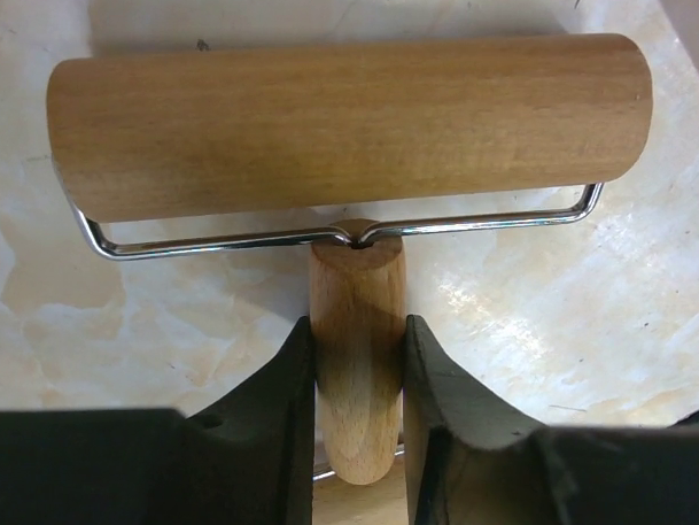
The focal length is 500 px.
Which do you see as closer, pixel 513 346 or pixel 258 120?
pixel 258 120

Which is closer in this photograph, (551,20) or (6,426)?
(6,426)

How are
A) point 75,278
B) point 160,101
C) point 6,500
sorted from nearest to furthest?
point 6,500 → point 160,101 → point 75,278

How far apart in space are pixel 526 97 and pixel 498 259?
2.47 inches

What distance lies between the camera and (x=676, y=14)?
0.344ft

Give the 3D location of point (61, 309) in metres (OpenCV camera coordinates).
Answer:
(-0.079, 0.013, 0.137)

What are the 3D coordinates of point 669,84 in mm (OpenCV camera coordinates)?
(77, -43, 115)

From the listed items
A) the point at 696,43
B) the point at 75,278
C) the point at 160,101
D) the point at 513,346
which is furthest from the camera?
the point at 513,346

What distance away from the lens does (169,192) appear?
0.300ft

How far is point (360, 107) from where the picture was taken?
0.286 ft

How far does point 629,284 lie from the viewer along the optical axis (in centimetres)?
15.8

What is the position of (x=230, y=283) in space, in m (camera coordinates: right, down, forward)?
(-0.033, 0.006, 0.138)

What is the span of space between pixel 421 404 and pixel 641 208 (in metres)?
0.10

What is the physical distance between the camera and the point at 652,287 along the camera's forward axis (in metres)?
0.16

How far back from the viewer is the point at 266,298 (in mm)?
143

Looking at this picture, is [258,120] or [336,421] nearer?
[258,120]

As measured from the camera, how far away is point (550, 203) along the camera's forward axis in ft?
0.44

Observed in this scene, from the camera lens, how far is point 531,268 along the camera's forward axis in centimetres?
14.8

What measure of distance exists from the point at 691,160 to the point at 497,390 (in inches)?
3.97

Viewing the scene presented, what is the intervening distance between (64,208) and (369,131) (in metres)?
0.08

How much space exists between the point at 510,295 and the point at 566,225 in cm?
2.8

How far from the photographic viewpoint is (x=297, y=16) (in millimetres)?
98

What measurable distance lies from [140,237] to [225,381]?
61 millimetres
